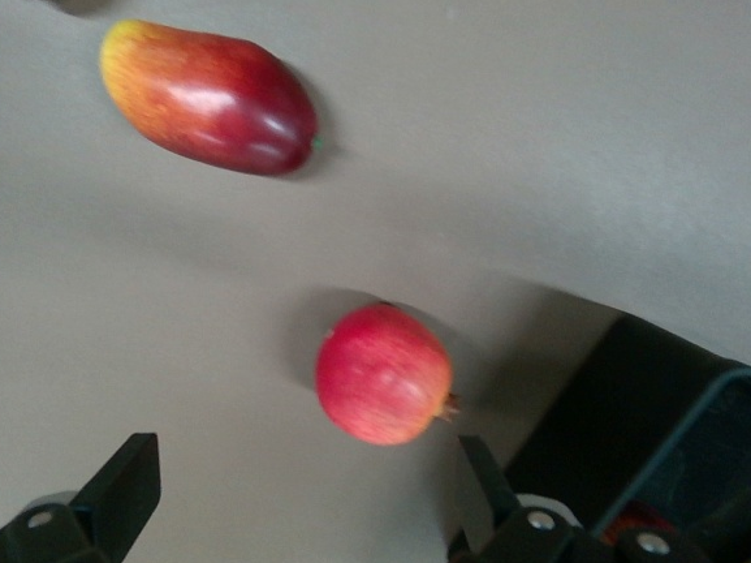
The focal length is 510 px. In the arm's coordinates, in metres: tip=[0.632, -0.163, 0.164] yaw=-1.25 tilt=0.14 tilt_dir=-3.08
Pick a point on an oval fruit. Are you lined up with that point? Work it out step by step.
Oval fruit: at (211, 97)
Spot straight below the gripper: (328, 330)
Offset right in the image ≈ -0.053 m
Offset up in the image ≈ 0.127 m
Image right, in the arm's axes = (cos(yaw), sin(yaw)) = (cos(-1.25), sin(-1.25)) = (0.315, -0.949)
Image up, in the arm's axes = (-sin(yaw), cos(yaw)) = (0.949, 0.315)
Move = offset right × image right + offset up × image up = -0.053 × (0.315, -0.949) + 0.127 × (0.949, 0.315) = (0.104, 0.090) m
Goal = tip + move = (0.632, -0.163) + (0.104, 0.090) = (0.736, -0.073) m
Length of the move = √(0.104² + 0.090²) = 0.138 m
Lined up (within 0.02 m)? 0.138 ≥ 0.02, so no
